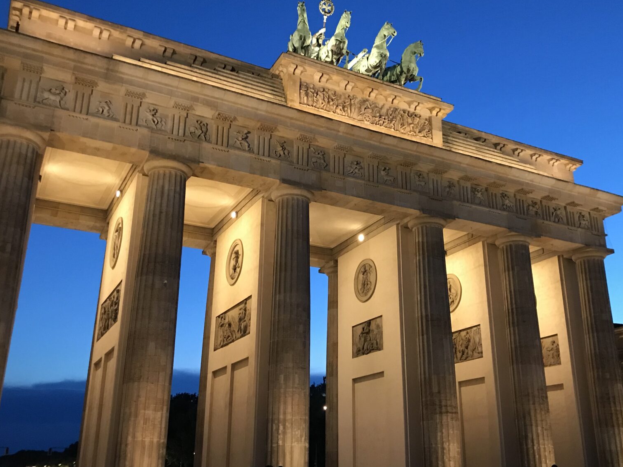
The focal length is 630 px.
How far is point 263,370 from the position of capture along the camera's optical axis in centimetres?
2028

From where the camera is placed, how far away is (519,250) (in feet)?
84.4

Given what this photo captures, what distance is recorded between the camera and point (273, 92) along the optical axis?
2273cm

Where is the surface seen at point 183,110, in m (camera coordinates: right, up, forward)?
(-4.11, 3.97, 20.29)

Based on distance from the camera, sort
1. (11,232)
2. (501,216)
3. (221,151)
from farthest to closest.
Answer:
(501,216), (221,151), (11,232)

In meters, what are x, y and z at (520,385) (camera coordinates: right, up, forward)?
(8.08, -5.88, 23.84)

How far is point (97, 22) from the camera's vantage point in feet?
68.1

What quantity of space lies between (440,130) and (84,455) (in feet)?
59.8

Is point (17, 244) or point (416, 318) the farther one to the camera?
point (416, 318)

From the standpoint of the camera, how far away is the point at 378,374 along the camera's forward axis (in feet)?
80.8

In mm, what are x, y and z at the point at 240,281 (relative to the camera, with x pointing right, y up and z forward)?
(-2618, -1790, 23286)

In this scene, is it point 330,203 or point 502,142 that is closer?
point 330,203

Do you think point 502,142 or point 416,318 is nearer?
point 416,318

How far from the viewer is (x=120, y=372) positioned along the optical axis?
1842 cm

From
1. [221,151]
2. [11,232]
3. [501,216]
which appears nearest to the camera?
[11,232]

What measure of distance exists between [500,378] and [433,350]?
4.81 meters

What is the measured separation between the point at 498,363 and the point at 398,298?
5.34 metres

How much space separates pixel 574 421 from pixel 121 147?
21.2 metres

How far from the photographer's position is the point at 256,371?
2032 cm

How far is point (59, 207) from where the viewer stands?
2564 cm

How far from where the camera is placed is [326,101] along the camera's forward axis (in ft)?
76.8

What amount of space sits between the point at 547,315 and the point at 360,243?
9.49 metres

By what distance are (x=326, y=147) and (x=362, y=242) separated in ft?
21.2
